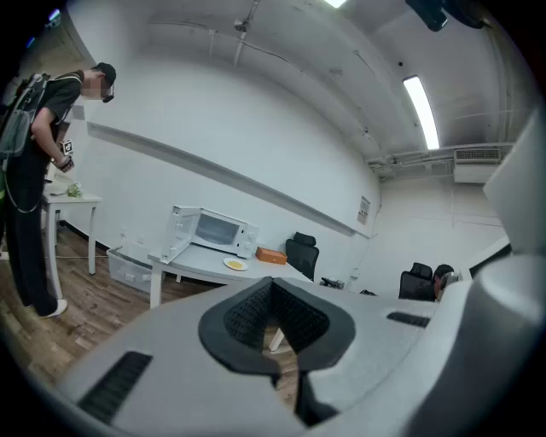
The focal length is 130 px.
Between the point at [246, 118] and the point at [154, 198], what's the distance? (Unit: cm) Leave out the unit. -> 146
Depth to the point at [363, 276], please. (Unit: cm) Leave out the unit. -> 249
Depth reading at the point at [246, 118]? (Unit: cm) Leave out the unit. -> 137
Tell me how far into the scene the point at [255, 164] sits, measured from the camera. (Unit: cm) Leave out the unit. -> 148
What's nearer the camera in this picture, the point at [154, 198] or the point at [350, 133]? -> point at [154, 198]
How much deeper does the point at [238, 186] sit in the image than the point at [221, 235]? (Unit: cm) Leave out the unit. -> 46
